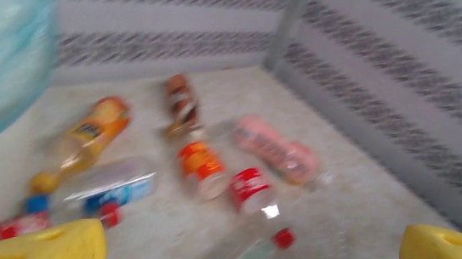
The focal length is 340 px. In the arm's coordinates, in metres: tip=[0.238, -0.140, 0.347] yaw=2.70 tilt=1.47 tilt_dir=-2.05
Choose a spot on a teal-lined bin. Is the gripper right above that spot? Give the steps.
Teal-lined bin: at (14, 29)
Going straight down, the gripper lands: below the picture
Error right in the picture ~ -0.170 m
Error up in the picture ~ 0.183 m
Picture right, in the arm's axes = (cos(yaw), sin(yaw)) = (cos(2.70), sin(2.70)) = (-0.904, 0.427)
Picture up, in the arm's axes = (-sin(yaw), cos(yaw)) = (-0.427, -0.904)
Move = error right * picture right + error up * picture up = -0.170 * (-0.904, 0.427) + 0.183 * (-0.427, -0.904) = (0.076, -0.238) m
Target = tip + move = (0.238, -0.140) + (0.076, -0.238) = (0.314, -0.378) m
Length of the move = sqrt(0.076**2 + (-0.238)**2) = 0.250 m
Lined up (within 0.02 m)? 0.250 >= 0.02, so no
